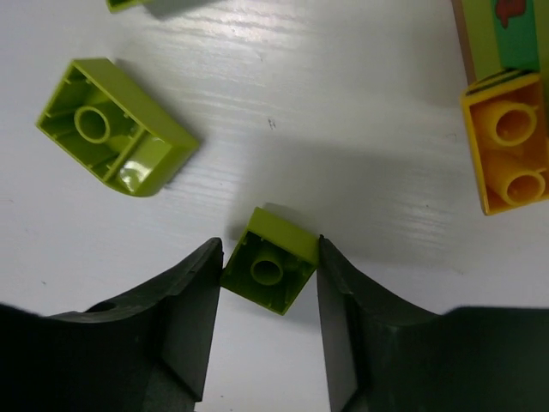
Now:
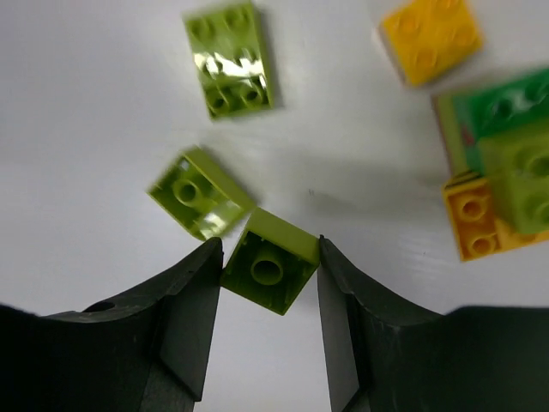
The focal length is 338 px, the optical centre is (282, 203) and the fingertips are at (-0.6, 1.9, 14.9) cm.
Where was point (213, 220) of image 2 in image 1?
[135, 166]
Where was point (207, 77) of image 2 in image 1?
out of view
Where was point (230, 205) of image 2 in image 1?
[155, 143]
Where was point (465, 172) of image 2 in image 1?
[499, 73]
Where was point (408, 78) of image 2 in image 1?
out of view
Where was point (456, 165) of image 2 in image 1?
[481, 68]
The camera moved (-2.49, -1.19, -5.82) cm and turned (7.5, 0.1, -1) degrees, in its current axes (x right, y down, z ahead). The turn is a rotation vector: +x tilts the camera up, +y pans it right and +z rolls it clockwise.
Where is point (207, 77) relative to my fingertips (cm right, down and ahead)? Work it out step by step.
Same point in image 1: out of view, so can't triangulate
Depth by eye: about 15.3 cm
Right of the camera = (x - centre x) * depth / focal length = (207 - 282) * 15.3 / 338 = -3.4 cm
Down from the camera = (y - centre y) * depth / focal length = (77 - 203) * 15.3 / 338 = -5.7 cm
Offset = (right, down, depth) - fingertips = (-3.4, -5.7, 15.3) - (-0.6, 1.9, 14.9) = (-2.8, -7.6, 0.4) cm
Between the fingers? no
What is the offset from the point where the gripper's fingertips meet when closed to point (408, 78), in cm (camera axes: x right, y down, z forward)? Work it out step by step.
Same point in image 1: out of view, so can't triangulate
Depth by eye: about 14.3 cm
Right of the camera = (x - centre x) * depth / focal length = (408 - 282) * 14.3 / 338 = 5.3 cm
Down from the camera = (y - centre y) * depth / focal length = (78 - 203) * 14.3 / 338 = -5.3 cm
Offset = (right, down, depth) - fingertips = (5.3, -5.3, 14.3) - (-0.6, 1.9, 14.9) = (5.9, -7.2, -0.6) cm
Between the fingers? no
